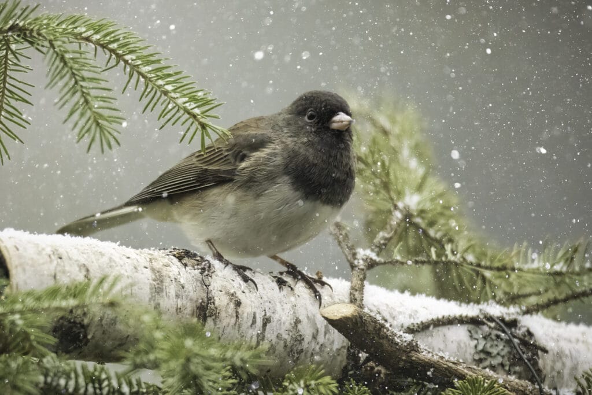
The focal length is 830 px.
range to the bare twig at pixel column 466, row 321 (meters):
0.36
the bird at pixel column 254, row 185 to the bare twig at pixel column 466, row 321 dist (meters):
0.11
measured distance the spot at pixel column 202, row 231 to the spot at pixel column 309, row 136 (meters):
0.07
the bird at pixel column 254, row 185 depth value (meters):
0.38
